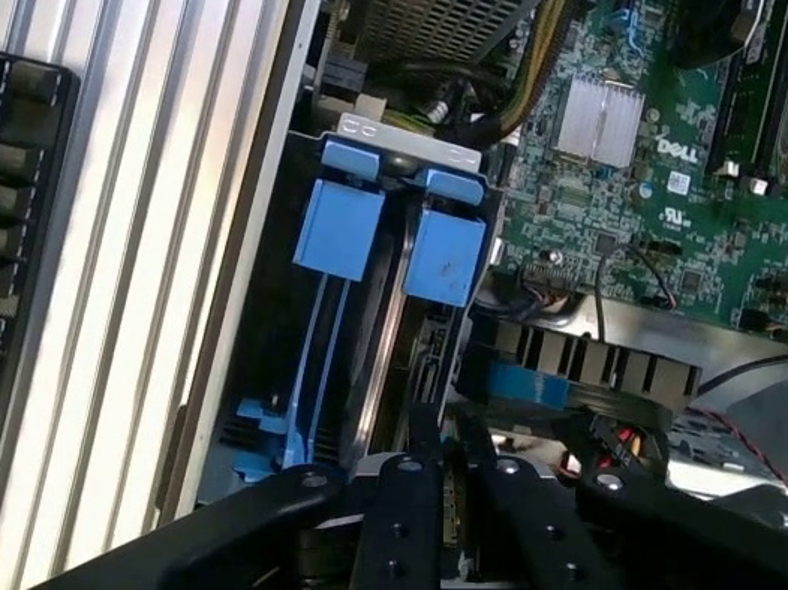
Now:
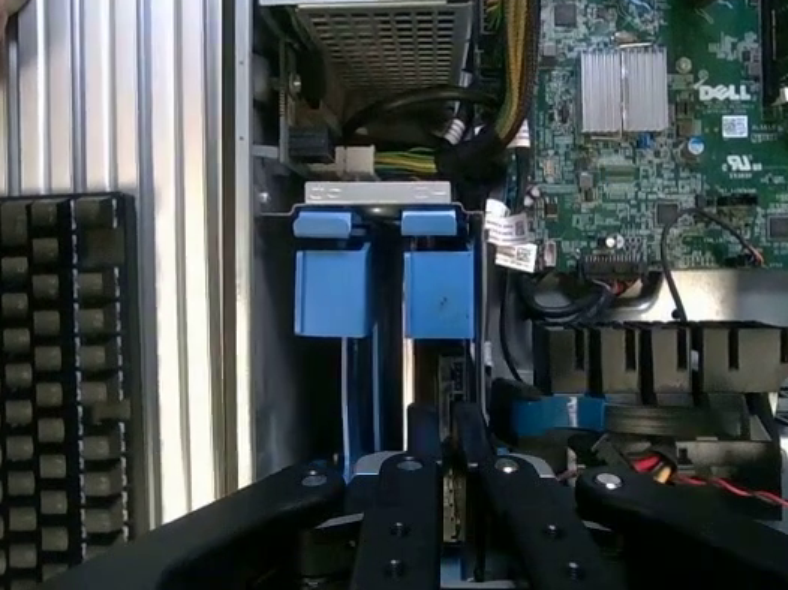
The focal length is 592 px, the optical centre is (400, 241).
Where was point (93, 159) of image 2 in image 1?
[40, 23]
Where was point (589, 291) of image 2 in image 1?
[522, 296]
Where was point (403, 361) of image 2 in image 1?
[387, 315]
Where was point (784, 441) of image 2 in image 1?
[670, 462]
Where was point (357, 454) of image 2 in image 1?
[302, 399]
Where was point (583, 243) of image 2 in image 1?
[527, 251]
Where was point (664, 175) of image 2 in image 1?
[611, 209]
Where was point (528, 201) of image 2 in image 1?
hidden
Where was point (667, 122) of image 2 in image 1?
[628, 162]
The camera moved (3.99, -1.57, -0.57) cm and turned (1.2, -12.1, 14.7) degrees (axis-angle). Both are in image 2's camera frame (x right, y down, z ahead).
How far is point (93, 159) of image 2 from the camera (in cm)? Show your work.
In image 1: (40, 23)
Lens distortion: small
With the camera's turn undone = (40, 23) rotated by (-1.2, 12.1, -14.7) degrees = (158, 131)
Disparity in x = 158 - 93 = 65 px
Pixels from centre = 158 - 400 = -242 px
Depth = (focal length · move right - pixels from centre · move ahead) / disparity = (592 · 3.99 - (-242) · (-0.57)) / 65 = (2362.08 - 137.94) / 65 = 2224.14 / 65 = 34.2 cm
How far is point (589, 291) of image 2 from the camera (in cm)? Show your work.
In image 1: (522, 296)
Lens distortion: small
With the camera's turn undone = (522, 296) rotated by (-1.2, 12.1, -14.7) degrees = (672, 261)
Disparity in x = 672 - 589 = 83 px
Pixels from centre = 672 - 400 = 272 px
Depth = (focal length · move right - pixels from centre · move ahead) / disparity = (592 · 3.99 - 272 · (-0.57)) / 83 = (2362.08 - (-155.04)) / 83 = 2517.12 / 83 = 30.3 cm
